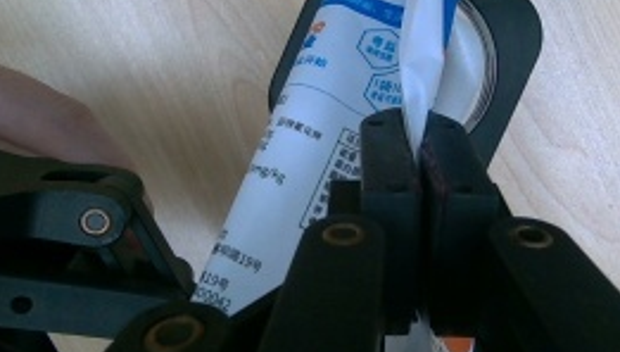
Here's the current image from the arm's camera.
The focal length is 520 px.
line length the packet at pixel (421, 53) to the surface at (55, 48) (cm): 20.7
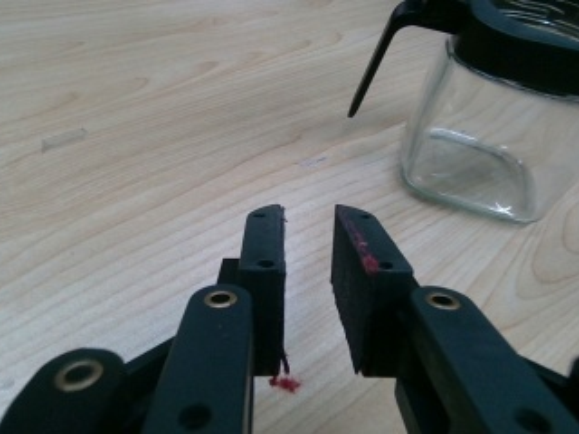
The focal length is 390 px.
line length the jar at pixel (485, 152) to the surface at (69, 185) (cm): 18.2
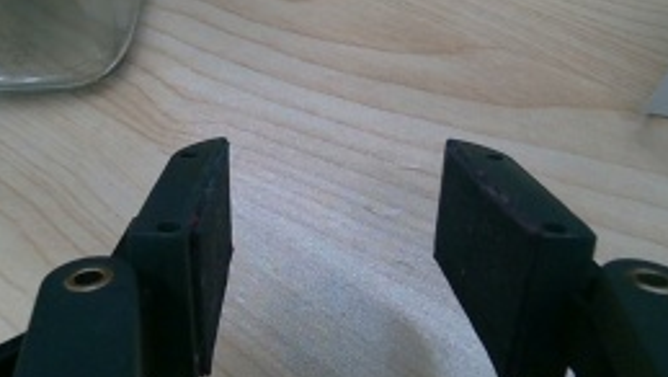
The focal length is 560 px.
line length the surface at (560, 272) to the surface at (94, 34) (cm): 13.9
